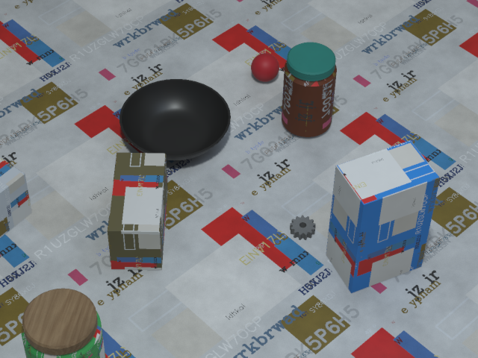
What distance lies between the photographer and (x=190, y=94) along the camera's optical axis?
159.6 centimetres

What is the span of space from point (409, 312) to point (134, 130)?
44.4cm

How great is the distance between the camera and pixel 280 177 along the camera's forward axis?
1.526 meters

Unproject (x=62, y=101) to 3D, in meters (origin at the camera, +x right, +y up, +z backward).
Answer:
(-0.244, 0.108, -1.616)

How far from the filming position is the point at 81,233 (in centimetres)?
145.8

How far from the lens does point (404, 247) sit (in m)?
1.380

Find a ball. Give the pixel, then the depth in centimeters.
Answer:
[265,67], 161.9 centimeters

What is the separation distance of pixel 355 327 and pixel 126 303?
27.1cm

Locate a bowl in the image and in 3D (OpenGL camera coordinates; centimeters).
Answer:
[175,118], at (-8.7, 8.2, -159.0)

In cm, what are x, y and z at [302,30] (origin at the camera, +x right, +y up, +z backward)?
(9.4, 21.8, -172.2)

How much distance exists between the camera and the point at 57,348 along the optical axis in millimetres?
1162

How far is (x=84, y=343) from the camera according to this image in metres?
1.175

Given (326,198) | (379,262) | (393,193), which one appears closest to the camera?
(393,193)

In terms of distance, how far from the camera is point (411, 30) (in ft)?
5.666

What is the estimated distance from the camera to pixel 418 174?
4.300 feet

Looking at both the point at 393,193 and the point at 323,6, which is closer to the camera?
the point at 393,193

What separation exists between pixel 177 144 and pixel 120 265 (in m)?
0.217

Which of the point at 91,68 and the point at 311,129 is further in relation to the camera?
the point at 91,68

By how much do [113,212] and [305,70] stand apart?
0.311 m
